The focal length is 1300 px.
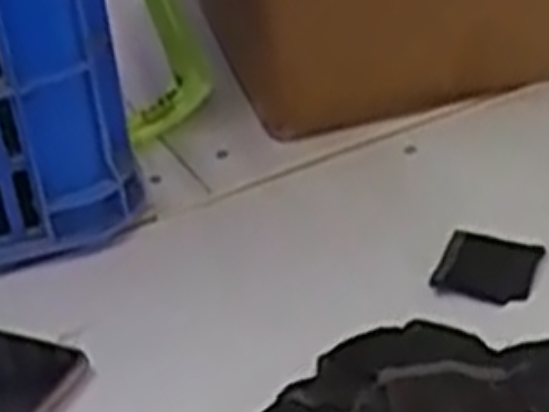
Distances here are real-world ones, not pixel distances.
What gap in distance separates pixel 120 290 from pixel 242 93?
17.6 centimetres

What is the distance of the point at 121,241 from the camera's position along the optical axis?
2.368 feet

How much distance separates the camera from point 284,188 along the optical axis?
0.766m

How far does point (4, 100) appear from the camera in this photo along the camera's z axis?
66.4 cm

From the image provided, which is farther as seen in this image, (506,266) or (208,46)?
(208,46)

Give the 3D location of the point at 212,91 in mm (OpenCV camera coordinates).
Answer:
(-39, -72, 822)

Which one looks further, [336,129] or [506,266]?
[336,129]

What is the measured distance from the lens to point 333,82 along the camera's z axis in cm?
78.8

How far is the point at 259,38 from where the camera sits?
777 millimetres

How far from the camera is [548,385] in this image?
51.2 cm

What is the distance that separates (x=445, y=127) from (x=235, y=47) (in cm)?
13.6

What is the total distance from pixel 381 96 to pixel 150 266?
0.190 metres

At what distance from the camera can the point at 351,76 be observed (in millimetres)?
787

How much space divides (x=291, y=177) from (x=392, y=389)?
28.6 cm

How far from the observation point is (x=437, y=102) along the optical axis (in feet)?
2.670

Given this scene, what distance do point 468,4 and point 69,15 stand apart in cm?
25.0

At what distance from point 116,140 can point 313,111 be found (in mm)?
146

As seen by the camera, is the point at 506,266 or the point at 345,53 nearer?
the point at 506,266

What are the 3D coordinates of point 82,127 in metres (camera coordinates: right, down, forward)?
(-0.100, -0.041, 0.681)

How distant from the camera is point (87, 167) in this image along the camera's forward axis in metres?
0.690

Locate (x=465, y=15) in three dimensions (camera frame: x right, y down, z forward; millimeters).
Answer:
(113, -113, 781)
